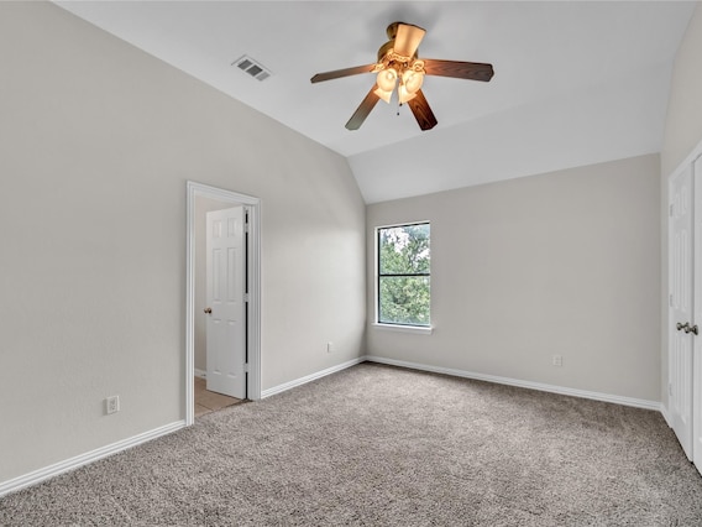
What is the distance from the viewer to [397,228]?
5153 millimetres

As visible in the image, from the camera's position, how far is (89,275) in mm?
2520

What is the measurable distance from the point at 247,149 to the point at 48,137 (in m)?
1.60

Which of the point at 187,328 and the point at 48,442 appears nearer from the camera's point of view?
the point at 48,442

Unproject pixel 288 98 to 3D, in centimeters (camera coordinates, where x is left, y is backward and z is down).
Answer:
(59, -342, -156)

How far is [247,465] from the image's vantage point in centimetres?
244

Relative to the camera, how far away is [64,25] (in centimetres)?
244

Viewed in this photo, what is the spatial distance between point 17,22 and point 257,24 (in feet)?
4.70

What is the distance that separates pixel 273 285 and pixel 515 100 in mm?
2991

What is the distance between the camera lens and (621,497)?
2.01 m

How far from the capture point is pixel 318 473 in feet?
7.64

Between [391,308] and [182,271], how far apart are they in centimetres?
300

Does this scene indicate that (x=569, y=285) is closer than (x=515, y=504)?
No

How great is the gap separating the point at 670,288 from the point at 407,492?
8.61 ft

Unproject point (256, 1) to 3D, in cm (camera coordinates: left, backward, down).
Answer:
(59, -225, -163)

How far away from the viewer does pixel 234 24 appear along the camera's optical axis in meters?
2.44

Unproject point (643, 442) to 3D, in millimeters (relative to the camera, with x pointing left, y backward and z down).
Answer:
(-2196, -2639, 1341)

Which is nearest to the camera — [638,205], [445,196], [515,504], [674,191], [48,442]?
[515,504]

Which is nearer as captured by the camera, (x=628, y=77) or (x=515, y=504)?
(x=515, y=504)

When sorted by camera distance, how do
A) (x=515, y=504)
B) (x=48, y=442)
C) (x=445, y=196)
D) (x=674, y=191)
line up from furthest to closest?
(x=445, y=196) → (x=674, y=191) → (x=48, y=442) → (x=515, y=504)

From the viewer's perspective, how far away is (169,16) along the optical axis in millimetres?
2427

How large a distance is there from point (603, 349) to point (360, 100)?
135 inches

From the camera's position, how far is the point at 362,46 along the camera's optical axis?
259 cm
